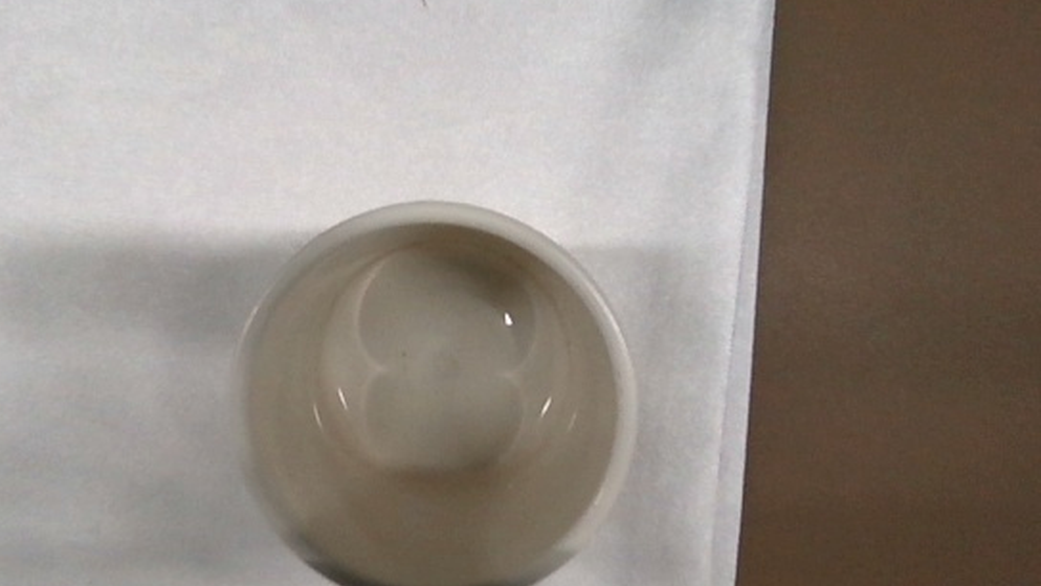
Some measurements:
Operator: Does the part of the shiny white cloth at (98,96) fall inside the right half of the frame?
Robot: No.
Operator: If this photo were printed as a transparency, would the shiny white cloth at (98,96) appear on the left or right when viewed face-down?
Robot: Right.
